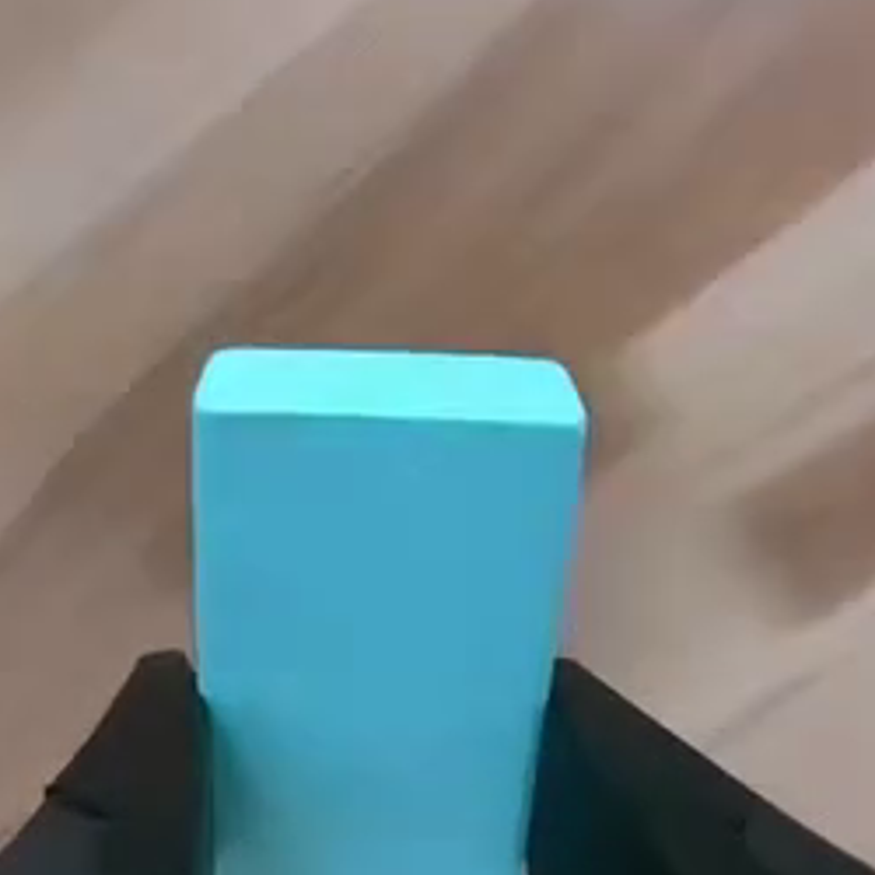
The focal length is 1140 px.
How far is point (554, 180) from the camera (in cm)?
11.3
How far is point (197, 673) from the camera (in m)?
0.104
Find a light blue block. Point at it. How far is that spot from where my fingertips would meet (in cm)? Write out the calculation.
Where the fingertips would meet: at (410, 726), depth ≈ 11.0 cm
Light blue block: at (386, 460), depth ≈ 8.6 cm
Ahead = object depth − fingertip depth = 8.6 − 11.0 = -2.4 cm
Right of the fingertips ≈ -0.4 cm
Down from the fingertips ≈ -2.4 cm
Distance = √(ahead² + right² + down²) = √((-2.4)² + (-0.4)² + (-2.4)²) = 3.4 cm
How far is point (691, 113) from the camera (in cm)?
11.1
